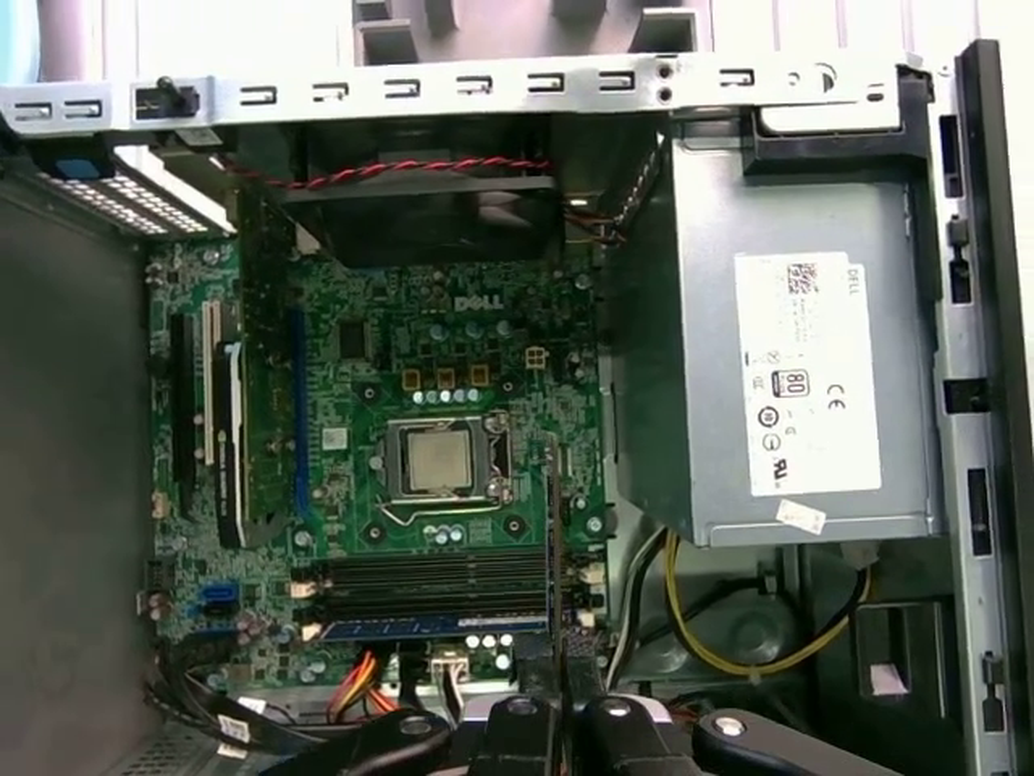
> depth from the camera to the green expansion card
Approximately 345 mm
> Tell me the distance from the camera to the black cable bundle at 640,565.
Approximately 338 mm
